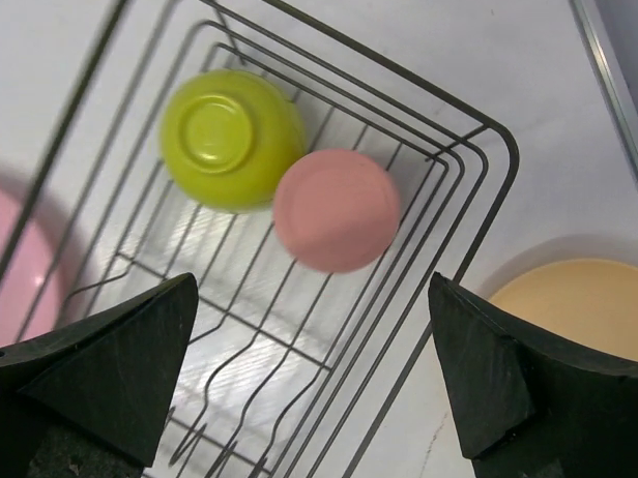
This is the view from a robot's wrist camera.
Operator: Please report the distance between the lens and the cup near (336, 208). In millimeters, please. Digits only.
Robot: 193
Operator: Need depth of the spot at pixel (86, 123) from the camera. In millimeters, please. Digits only.
Robot: 359
Operator: Let me know the depth of the bowl near (229, 139). In millimeters, please. Digits only.
Robot: 267
Operator: the depth at the spot at pixel (377, 97)? In millimeters, please. Digits only.
Robot: 334
Operator: Find the distance between the cup near (336, 208) and the spot at pixel (518, 356). In millimeters, please. Digits only.
Robot: 124
Operator: How far does the spot at pixel (557, 425) lie from the point of view of this shot? In millimeters, please. Digits only.
Robot: 66
Operator: Is the spot at pixel (518, 356) nearer to the point the photo was taken from than the spot at pixel (206, 332)? (yes/no)
Robot: yes
